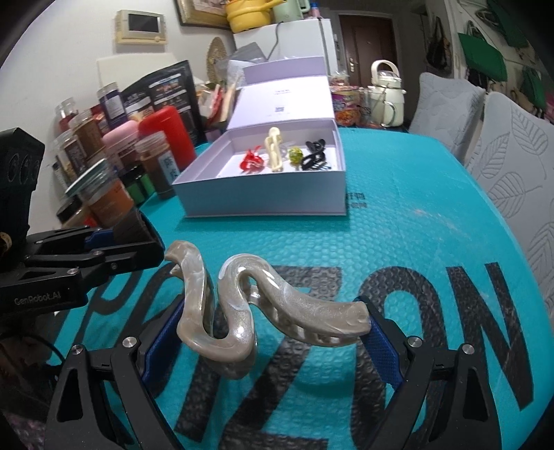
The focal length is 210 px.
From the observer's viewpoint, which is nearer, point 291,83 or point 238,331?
point 238,331

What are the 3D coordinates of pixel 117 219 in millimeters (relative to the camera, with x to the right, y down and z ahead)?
(-281, -29, 312)

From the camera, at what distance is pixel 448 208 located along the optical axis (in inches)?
8.30

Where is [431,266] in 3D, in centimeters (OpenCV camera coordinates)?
(15.6, 3.0, 16.5)

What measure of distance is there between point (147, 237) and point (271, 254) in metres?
0.12

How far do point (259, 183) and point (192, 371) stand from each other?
0.20 meters

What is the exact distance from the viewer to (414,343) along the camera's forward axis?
65 mm

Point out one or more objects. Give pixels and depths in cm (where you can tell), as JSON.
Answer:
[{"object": "cream jug", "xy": [386, 93], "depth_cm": 39.7}, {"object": "box", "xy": [263, 197], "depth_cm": 24.7}, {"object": "red bottle", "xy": [170, 135]}]

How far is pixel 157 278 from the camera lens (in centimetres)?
22.0

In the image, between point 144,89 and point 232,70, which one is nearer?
point 144,89

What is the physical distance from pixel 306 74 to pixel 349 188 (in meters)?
0.40

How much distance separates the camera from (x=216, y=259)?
0.23 meters

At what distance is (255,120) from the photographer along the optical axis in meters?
0.39

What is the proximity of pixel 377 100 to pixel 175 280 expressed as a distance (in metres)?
0.55

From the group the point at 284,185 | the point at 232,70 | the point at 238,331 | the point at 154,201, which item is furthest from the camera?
the point at 232,70

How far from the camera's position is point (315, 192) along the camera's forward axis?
22.8cm

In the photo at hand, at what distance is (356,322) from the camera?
8.4 centimetres

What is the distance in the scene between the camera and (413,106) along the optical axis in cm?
226.8
